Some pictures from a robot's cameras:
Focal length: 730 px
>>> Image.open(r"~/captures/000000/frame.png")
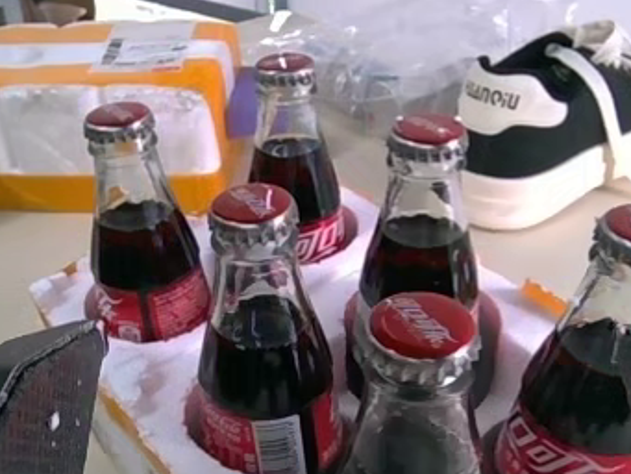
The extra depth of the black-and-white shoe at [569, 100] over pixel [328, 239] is 17.4 centimetres.
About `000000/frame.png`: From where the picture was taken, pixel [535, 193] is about 54.0 centimetres away.
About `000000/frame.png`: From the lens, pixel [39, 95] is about 53.6 centimetres away.
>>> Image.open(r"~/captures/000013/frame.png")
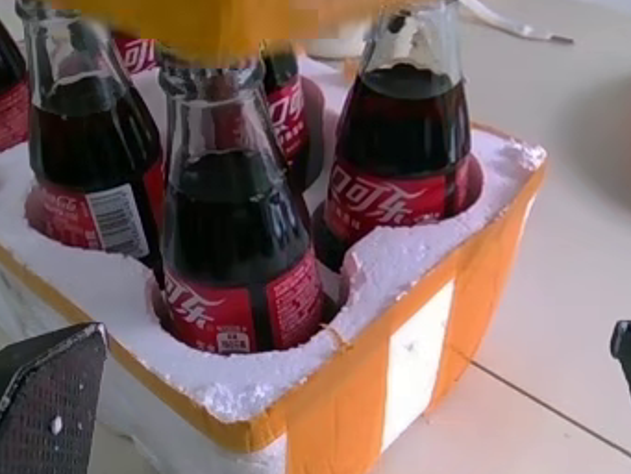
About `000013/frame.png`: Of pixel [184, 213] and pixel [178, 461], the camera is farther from pixel [178, 461].
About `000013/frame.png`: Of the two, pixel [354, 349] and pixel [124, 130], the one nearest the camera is pixel [354, 349].
